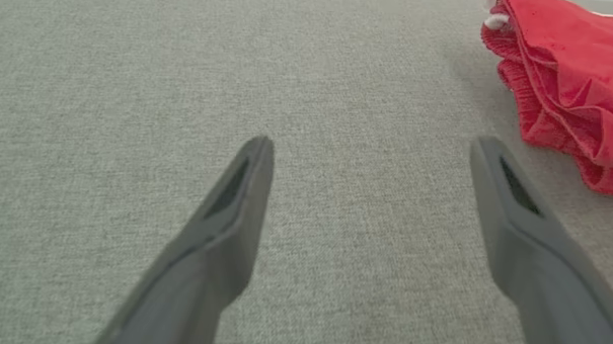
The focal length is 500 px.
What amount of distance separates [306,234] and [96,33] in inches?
7.24

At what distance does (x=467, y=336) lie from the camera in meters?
0.167

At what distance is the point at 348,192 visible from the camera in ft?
0.668

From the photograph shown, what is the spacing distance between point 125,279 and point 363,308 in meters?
0.079

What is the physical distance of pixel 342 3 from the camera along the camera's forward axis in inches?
13.66

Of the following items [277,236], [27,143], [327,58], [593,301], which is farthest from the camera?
[327,58]

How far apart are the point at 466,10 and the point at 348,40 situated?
0.407 feet

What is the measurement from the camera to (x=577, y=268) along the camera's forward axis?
0.069m

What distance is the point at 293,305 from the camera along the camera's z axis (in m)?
0.171

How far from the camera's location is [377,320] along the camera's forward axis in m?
0.169

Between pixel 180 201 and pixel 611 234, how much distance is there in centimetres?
17.4

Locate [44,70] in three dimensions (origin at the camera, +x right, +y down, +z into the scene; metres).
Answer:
(-0.130, -0.051, 0.255)

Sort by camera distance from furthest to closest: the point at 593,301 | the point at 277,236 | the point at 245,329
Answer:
the point at 277,236, the point at 245,329, the point at 593,301

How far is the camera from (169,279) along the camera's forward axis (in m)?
0.075

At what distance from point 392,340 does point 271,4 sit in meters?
0.244

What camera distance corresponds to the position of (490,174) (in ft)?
0.290

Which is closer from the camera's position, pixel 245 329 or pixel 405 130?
pixel 245 329

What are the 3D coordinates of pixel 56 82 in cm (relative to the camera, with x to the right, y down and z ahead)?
(-12.0, -4.4, 24.7)

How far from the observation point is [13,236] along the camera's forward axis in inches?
7.27

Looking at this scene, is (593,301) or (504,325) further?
(504,325)

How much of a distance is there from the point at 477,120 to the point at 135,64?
17.9cm

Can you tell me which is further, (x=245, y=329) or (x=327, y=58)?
(x=327, y=58)

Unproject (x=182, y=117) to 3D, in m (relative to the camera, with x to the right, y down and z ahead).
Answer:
(-0.056, -0.025, 0.231)
